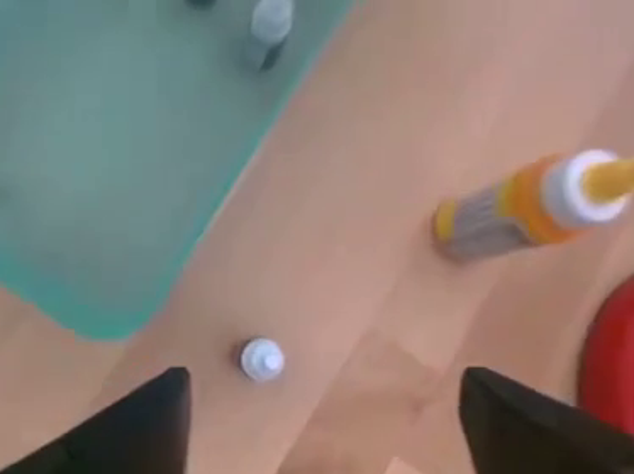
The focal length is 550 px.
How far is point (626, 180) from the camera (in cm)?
18.6
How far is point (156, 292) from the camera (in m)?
0.264
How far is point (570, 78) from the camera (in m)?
0.312
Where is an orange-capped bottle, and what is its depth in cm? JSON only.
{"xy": [536, 202], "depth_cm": 21.3}
